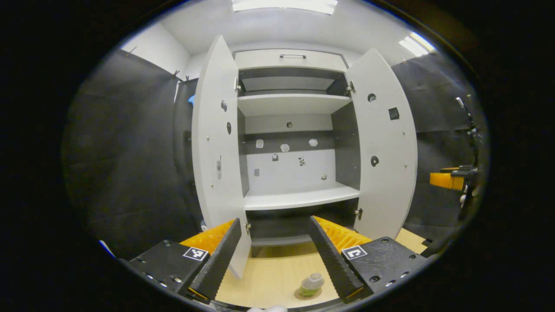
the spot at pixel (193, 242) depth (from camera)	0.08 m
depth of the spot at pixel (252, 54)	0.42 m
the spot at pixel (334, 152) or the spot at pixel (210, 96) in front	the spot at pixel (210, 96)
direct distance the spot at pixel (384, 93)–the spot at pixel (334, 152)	0.49 m
